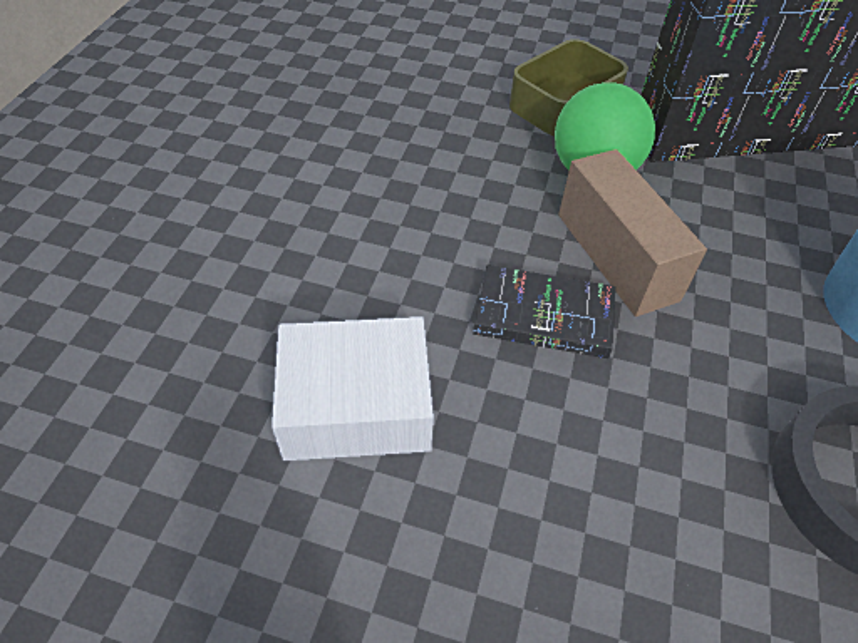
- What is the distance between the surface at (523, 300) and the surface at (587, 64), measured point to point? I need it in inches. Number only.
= 10
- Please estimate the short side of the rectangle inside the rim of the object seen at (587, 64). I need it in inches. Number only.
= 2
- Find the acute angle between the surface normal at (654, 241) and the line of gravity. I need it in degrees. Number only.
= 1
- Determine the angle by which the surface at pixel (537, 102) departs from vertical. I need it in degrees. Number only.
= 1
